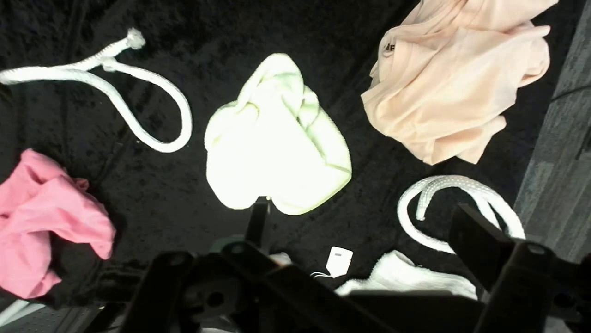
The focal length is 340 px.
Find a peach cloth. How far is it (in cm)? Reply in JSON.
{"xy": [457, 88], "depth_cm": 35.5}
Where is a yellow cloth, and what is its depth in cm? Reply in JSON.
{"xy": [277, 143], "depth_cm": 42.0}
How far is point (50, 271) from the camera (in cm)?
57.0
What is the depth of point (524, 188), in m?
1.38
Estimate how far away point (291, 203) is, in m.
0.49
